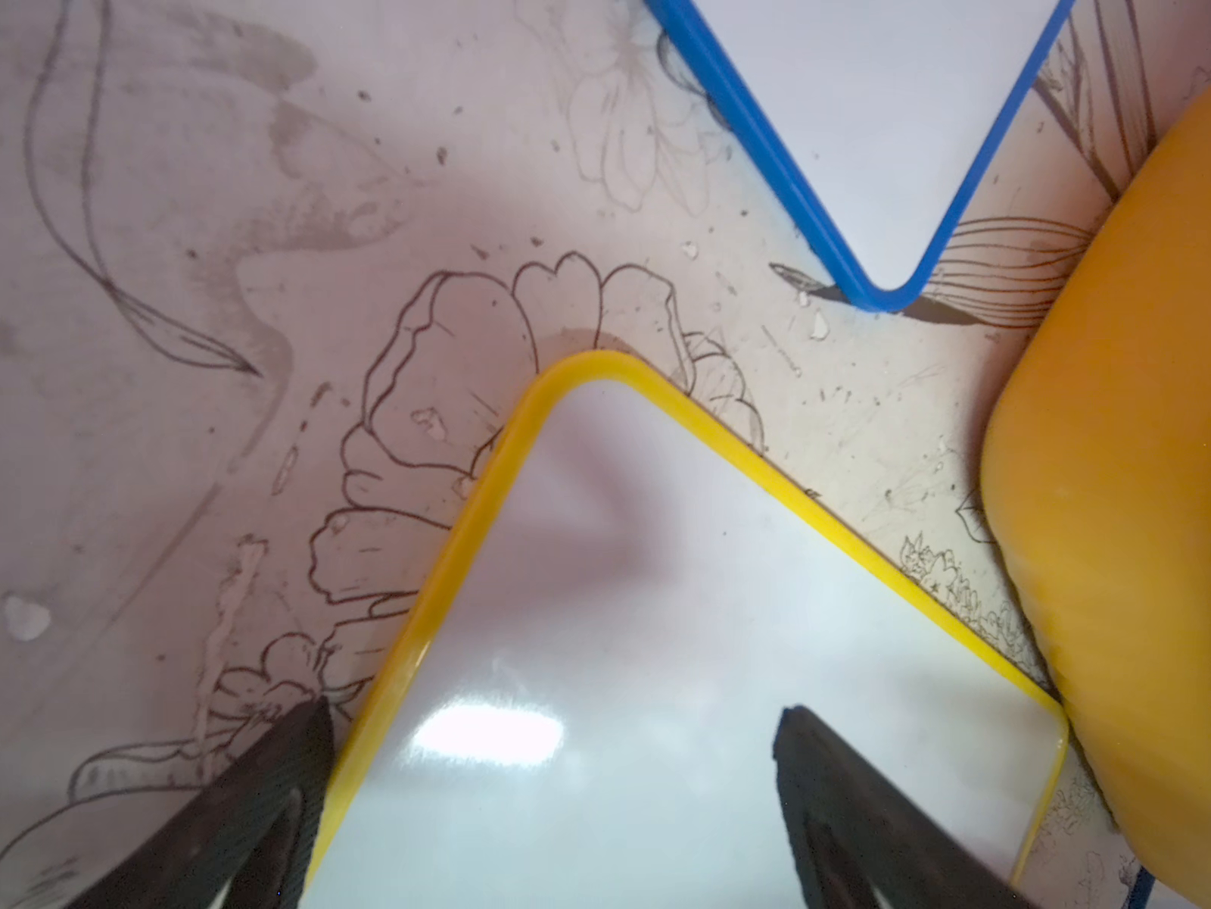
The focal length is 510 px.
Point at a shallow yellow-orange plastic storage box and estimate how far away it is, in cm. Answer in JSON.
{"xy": [1146, 433], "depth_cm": 13.0}
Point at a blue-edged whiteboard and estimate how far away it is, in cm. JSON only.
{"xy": [868, 96], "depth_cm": 12.8}
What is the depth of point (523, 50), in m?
0.093
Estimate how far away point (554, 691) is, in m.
0.112
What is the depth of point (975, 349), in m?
0.162
